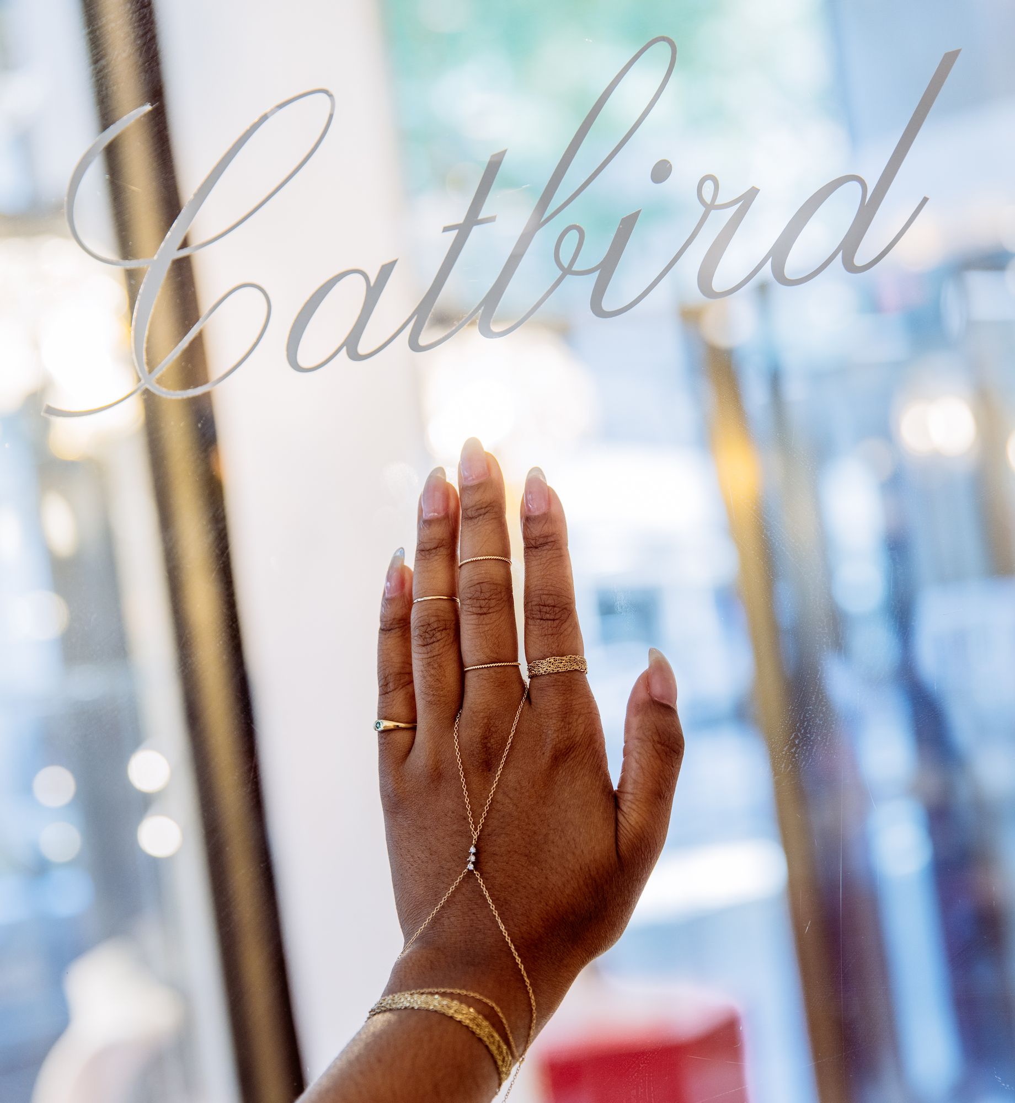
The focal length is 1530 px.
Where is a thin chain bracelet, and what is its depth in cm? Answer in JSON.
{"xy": [490, 900], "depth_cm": 51.2}
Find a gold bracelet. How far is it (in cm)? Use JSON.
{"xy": [451, 1013], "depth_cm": 48.5}
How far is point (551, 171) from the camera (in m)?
0.550
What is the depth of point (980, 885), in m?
0.553
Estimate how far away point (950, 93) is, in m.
0.529
